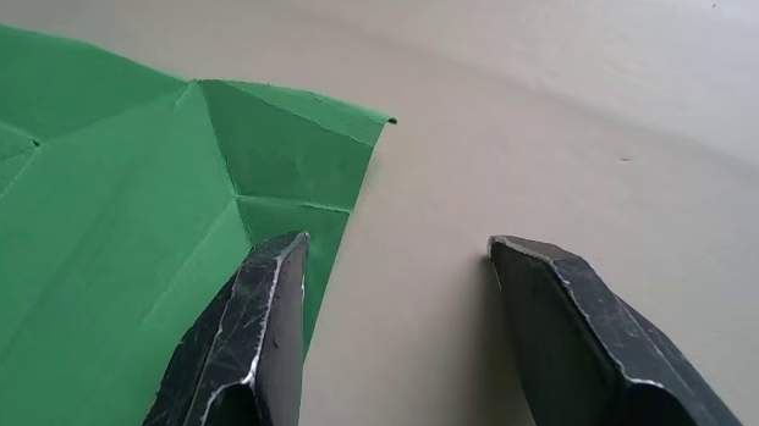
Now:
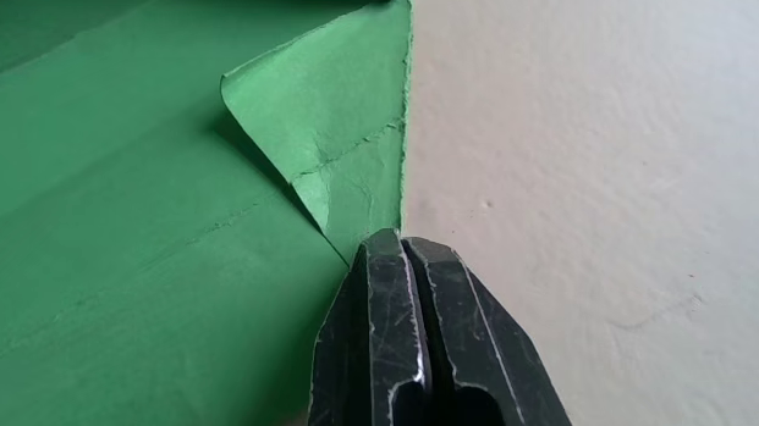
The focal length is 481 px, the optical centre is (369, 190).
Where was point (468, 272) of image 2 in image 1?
on the gripper
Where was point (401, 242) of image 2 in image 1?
on the gripper
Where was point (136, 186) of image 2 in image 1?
out of view
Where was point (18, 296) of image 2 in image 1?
out of view
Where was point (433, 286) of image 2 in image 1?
on the gripper
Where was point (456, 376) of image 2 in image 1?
on the gripper
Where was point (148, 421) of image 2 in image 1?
out of view
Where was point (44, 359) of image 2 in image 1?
out of view
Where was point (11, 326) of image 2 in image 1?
out of view
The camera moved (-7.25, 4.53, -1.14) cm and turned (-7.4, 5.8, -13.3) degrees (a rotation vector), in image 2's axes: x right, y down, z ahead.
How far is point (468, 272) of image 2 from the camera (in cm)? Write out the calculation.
Match in image 1: it moves with the camera, so can't triangulate
Depth ≈ 7.6 cm
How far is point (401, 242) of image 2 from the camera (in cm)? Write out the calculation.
Match in image 1: it moves with the camera, so can't triangulate
Depth ≈ 9.2 cm
